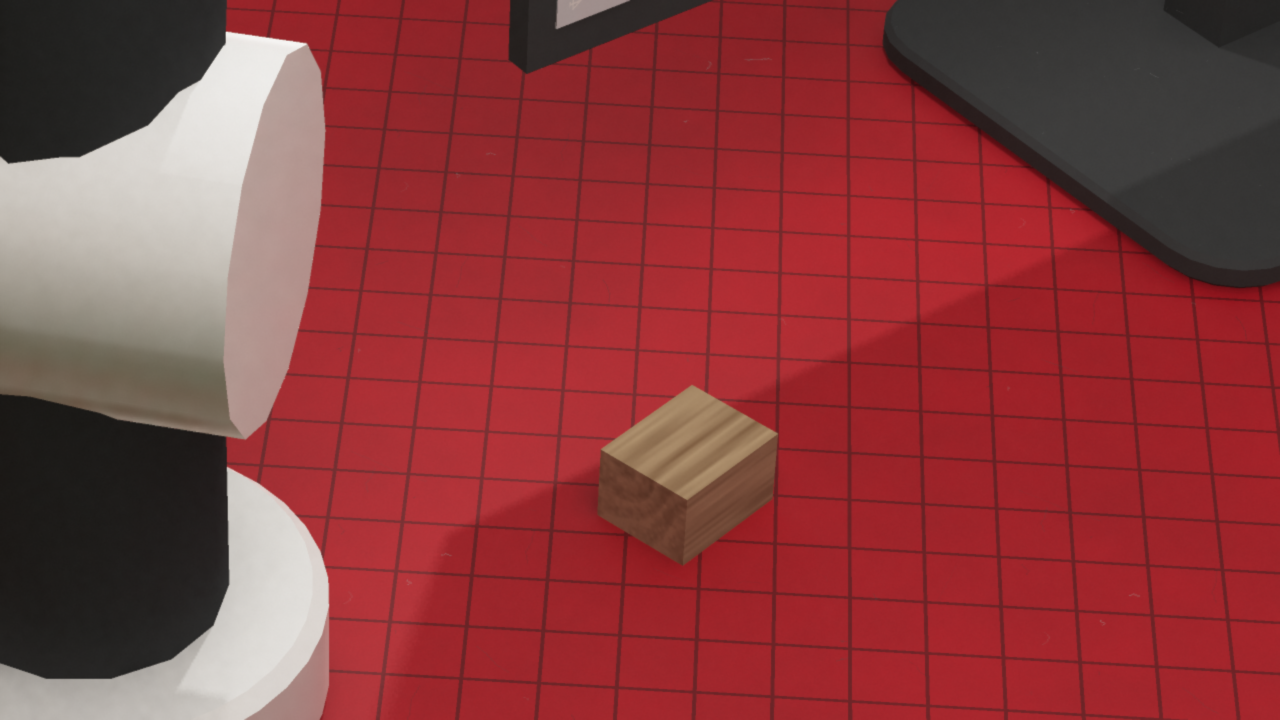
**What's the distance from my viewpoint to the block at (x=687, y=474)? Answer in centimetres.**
about 111.3 cm

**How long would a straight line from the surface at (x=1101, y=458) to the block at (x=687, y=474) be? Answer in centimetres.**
about 12.5 cm

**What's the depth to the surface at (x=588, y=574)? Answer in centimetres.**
about 111.4 cm

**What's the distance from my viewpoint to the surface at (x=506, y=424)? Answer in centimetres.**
about 116.2 cm

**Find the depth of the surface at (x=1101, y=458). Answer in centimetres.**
about 116.2 cm

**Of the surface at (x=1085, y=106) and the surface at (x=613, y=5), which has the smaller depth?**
the surface at (x=613, y=5)

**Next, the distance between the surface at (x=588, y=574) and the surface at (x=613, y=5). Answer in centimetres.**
about 15.0 cm

